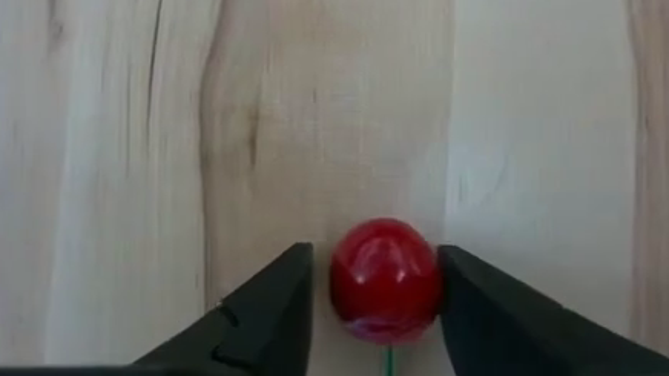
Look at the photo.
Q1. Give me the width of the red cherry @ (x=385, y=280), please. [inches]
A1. 0.9

